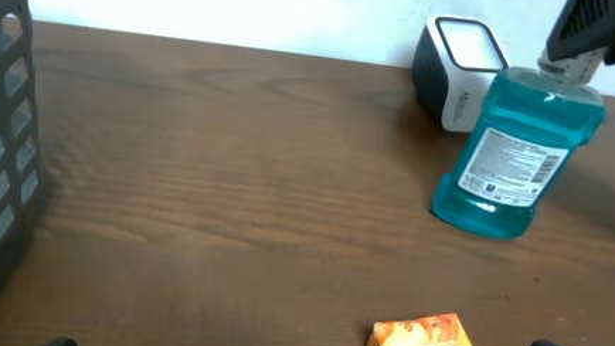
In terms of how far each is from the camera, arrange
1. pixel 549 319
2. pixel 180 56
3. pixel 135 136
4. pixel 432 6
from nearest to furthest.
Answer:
pixel 549 319 → pixel 135 136 → pixel 180 56 → pixel 432 6

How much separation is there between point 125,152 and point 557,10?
1.865 ft

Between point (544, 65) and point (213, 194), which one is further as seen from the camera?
point (213, 194)

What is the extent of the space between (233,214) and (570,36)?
0.797 ft

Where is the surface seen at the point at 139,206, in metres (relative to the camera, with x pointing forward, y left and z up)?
(0.336, 0.124, -0.025)

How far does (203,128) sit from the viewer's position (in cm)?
43.4

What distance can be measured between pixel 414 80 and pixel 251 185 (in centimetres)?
29.3

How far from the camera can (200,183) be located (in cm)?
37.0

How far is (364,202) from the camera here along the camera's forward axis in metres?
0.394

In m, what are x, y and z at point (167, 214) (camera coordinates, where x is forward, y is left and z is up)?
(0.336, 0.103, -0.031)

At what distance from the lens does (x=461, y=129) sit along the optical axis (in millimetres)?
519

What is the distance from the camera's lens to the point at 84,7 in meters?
0.547

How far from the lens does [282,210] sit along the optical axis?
36.5cm

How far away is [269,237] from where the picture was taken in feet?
1.109

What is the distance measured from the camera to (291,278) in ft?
1.022

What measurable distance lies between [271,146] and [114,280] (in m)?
0.195

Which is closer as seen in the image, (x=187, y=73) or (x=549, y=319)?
(x=549, y=319)

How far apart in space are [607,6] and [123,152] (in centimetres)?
34.0

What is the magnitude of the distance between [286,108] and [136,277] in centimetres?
26.2

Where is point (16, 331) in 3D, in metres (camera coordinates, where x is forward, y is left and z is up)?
(0.244, 0.161, -0.087)

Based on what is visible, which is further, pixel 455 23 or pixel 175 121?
pixel 455 23

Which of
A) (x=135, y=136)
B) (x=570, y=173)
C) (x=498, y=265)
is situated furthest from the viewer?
(x=570, y=173)

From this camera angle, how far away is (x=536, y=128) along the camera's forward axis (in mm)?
303
